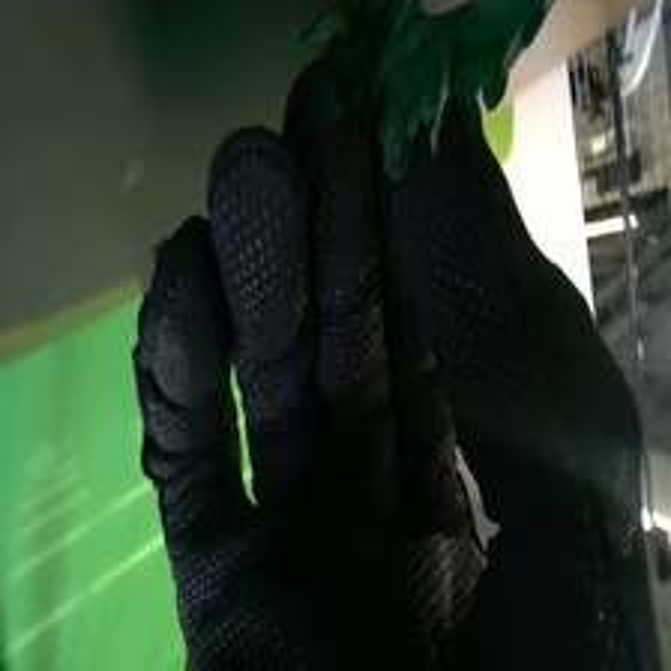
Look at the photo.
(1) Which is at a greater distance from the camera, the spot at x=531, y=148 or the spot at x=172, y=609? Answer in JSON.
Solution: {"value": "spot at x=531, y=148"}
(2) Tell me the distance from the viewpoint to the spot at x=133, y=609. (Unit: millimeters) Answer in JSON.
Solution: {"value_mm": 1052}
(3) I want to know how far the spot at x=172, y=609 is from the spot at x=531, y=148. (Unit: millimeters) Answer in JSON.
Solution: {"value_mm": 2654}
